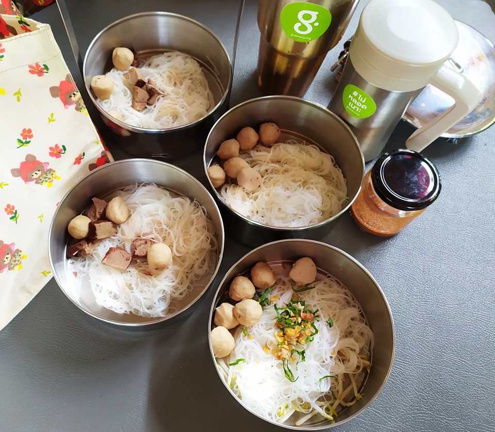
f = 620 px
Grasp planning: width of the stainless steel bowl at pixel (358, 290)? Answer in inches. It measures about 5.6 inches.
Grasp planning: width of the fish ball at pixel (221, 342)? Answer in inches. It measures about 0.9 inches.
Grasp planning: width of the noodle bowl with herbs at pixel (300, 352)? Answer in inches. It measures about 4.6 inches.
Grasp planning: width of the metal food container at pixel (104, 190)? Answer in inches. It measures about 5.4 inches.
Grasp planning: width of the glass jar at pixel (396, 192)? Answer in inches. It measures about 2.1 inches.
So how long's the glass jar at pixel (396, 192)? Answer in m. Maybe 0.078 metres.
